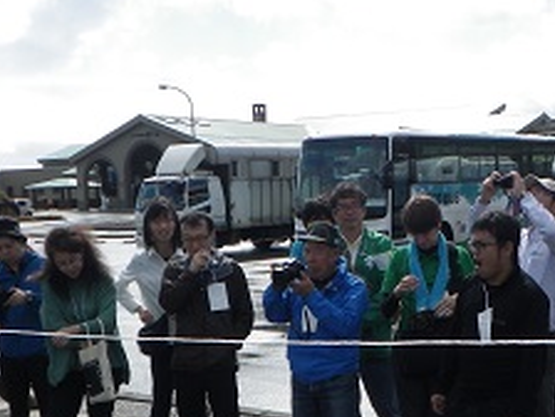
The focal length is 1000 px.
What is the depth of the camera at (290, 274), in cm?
513.0
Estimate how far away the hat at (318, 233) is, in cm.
520.0
